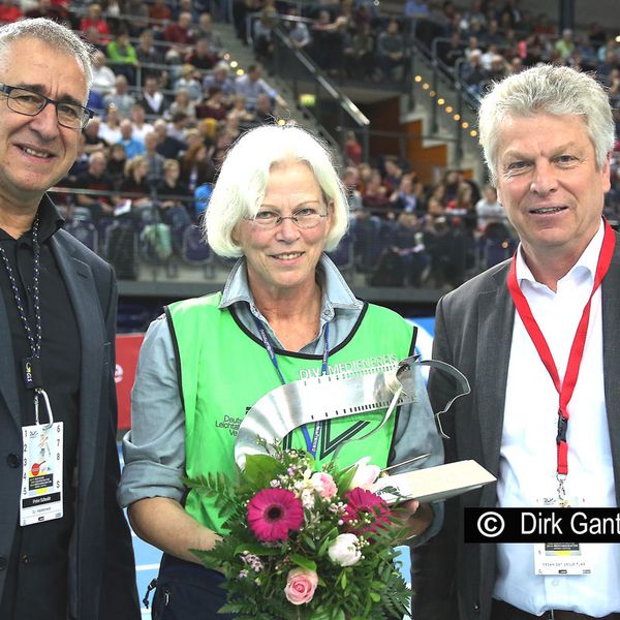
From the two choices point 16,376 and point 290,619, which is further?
point 16,376

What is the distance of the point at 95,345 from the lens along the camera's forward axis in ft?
10.3

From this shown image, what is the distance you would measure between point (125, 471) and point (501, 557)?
1182 mm

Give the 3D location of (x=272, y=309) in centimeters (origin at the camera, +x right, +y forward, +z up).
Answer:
(-12, 301, 0)

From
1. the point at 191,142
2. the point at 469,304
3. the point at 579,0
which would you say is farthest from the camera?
the point at 579,0

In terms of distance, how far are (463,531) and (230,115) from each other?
12.9 m

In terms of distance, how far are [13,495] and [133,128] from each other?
1174 centimetres

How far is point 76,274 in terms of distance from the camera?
10.6 feet

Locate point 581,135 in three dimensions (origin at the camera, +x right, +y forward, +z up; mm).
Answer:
(829, 3002, 532)

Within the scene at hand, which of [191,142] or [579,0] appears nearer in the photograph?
[191,142]

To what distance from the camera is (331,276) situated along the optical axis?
10.1ft

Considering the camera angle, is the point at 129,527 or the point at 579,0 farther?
the point at 579,0

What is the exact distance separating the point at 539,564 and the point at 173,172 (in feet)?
34.9

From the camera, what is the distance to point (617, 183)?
17.0 metres

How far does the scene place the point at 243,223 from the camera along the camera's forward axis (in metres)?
2.91

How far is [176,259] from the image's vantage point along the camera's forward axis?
1198 cm

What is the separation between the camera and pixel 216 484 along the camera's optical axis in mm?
2521

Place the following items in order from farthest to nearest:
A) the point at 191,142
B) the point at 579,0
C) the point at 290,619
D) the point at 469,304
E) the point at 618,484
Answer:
the point at 579,0 → the point at 191,142 → the point at 469,304 → the point at 618,484 → the point at 290,619

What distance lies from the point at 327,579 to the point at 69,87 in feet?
5.76

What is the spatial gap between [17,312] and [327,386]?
38.3 inches

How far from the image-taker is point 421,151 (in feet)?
64.1

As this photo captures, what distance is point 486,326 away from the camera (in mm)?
3209

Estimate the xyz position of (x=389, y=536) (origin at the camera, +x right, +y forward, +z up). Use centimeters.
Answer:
(19, 236, -54)
